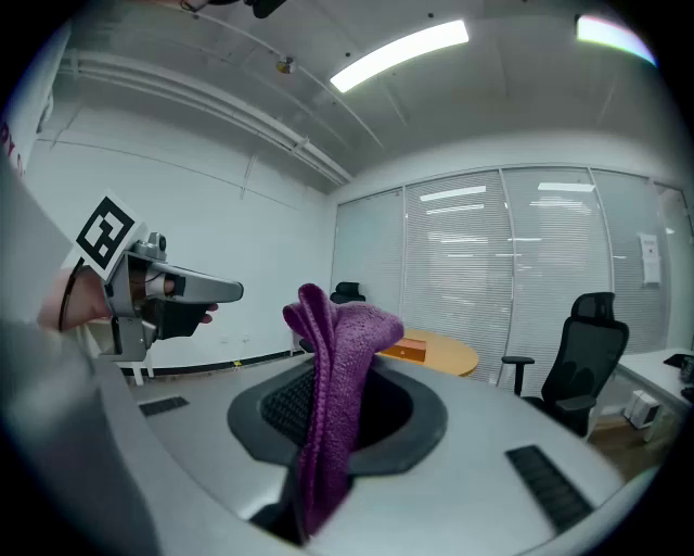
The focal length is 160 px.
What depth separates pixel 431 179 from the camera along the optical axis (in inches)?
65.40

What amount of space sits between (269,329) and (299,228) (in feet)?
4.855

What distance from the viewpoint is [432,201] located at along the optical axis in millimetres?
1660

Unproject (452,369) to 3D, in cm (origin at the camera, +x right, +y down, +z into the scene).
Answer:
(54.5, 48.7, 68.3)

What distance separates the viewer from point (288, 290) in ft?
7.245

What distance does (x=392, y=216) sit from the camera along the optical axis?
198.3cm

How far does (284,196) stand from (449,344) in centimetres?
255.2

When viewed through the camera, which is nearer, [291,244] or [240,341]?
[240,341]

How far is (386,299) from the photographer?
1927 mm

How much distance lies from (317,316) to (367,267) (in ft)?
6.805

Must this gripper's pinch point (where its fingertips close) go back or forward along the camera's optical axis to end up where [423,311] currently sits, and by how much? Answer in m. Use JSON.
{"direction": "forward", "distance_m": 1.515}

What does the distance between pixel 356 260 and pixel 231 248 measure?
5.177 feet

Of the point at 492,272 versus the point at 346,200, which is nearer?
the point at 492,272

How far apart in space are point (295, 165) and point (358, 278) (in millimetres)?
1978

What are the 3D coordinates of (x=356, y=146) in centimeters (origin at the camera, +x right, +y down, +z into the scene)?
(18.0, -228.4, 248.1)

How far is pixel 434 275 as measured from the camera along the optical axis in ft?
5.230

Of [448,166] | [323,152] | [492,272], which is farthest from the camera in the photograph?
[323,152]

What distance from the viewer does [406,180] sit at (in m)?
1.885

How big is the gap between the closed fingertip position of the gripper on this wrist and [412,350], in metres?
0.887

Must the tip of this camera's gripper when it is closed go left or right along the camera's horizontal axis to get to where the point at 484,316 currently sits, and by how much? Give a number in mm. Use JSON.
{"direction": "right", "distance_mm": 1293}

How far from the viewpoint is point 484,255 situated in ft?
4.240

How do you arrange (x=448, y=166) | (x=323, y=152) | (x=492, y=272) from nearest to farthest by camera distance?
(x=492, y=272)
(x=448, y=166)
(x=323, y=152)

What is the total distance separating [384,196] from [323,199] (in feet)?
3.608

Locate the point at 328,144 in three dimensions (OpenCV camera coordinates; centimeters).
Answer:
(-31.9, -228.6, 244.8)

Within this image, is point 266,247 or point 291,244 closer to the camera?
point 266,247

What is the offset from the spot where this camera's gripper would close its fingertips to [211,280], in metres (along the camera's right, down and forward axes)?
(-0.132, -0.047, 0.036)

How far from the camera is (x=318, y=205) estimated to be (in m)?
2.567
